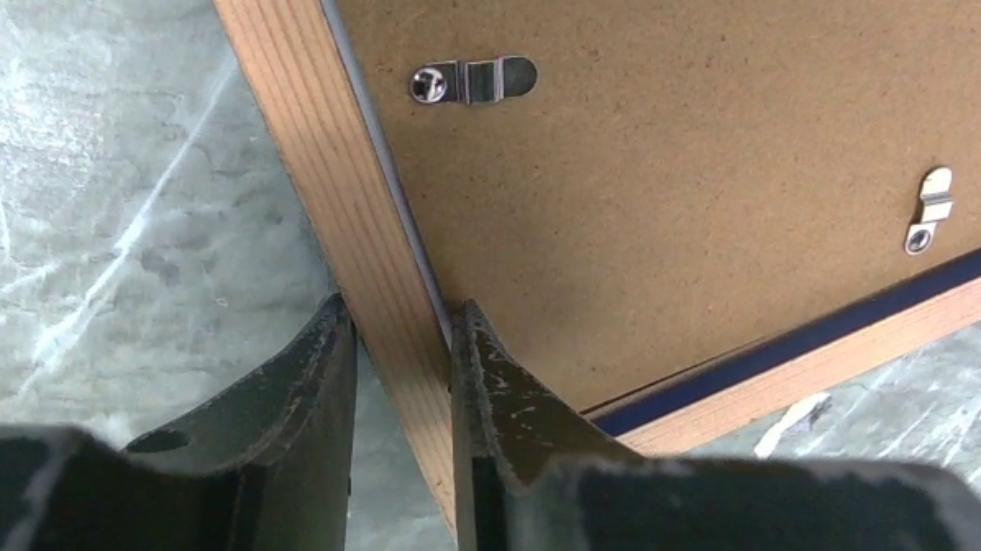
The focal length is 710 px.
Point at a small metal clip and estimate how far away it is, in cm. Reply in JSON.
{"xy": [451, 81], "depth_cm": 13.0}
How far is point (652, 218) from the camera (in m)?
0.154
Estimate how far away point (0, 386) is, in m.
0.142
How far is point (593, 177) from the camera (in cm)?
14.6
